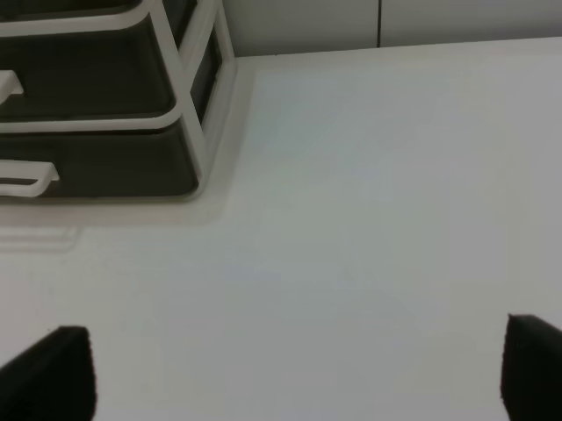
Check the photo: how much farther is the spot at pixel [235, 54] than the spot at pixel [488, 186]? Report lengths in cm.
20.2 cm
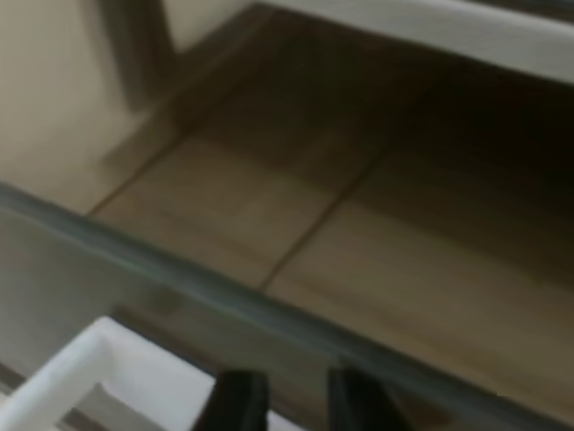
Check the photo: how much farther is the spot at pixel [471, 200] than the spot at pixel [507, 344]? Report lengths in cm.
3.9 cm
